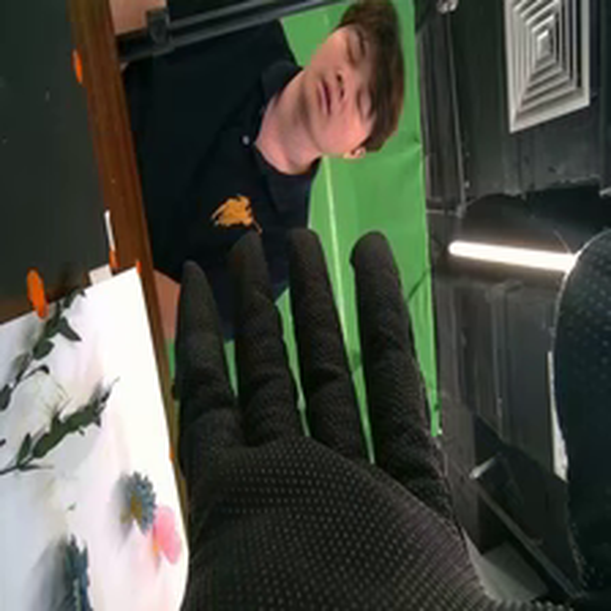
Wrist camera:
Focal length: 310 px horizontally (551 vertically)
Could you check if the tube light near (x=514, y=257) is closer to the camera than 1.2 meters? no
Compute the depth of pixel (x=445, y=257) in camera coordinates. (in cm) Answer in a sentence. The estimated depth of pixel (x=445, y=257) from the camera is 276 centimeters.
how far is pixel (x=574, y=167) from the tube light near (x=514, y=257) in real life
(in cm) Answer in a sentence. The distance from the tube light near (x=514, y=257) to pixel (x=574, y=167) is 41 centimeters.
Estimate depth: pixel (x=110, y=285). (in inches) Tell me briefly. Measured from the camera, pixel (x=110, y=285) is 12 inches away.
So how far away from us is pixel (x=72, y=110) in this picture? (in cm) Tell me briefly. The depth of pixel (x=72, y=110) is 29 centimeters.
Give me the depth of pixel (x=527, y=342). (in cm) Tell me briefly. The camera sees pixel (x=527, y=342) at a depth of 213 centimeters.
